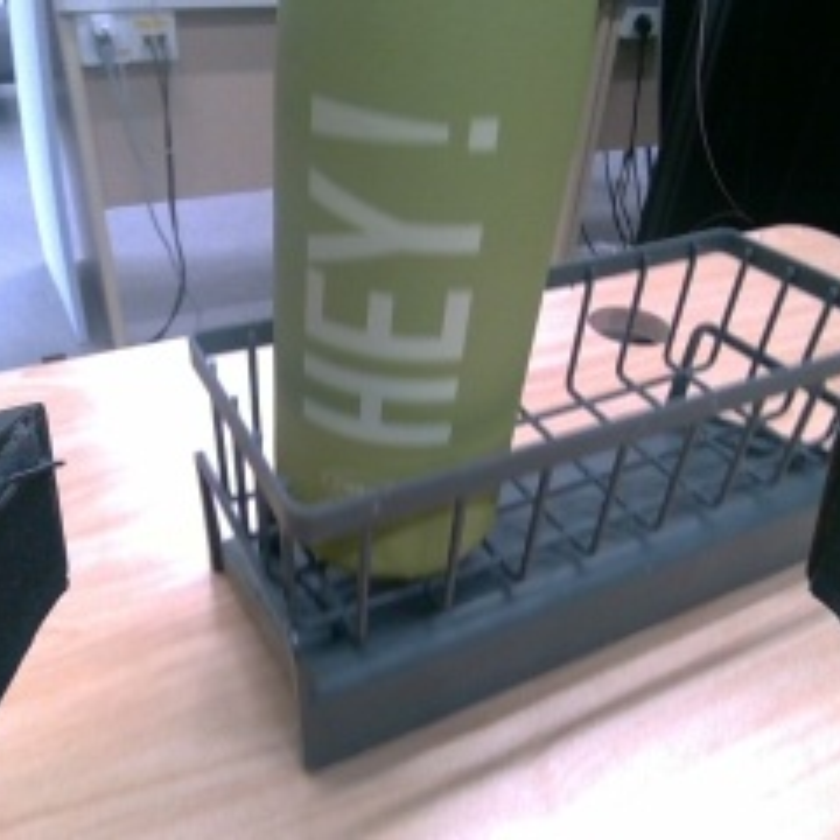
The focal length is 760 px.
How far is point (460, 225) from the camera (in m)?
0.16
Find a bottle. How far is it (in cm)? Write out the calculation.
Pixel: (421, 264)
Opposite edges: (279, 247), (551, 251)
Apparent size = √((551 - 279)² + (251 - 247)²) = 272 px
Physical size ≈ 6.3 cm
Depth = focal length × physical size / apparent size = 760 × 6.3 / 272 = 17.6 cm
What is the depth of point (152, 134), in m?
1.47
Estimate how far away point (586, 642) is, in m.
0.26
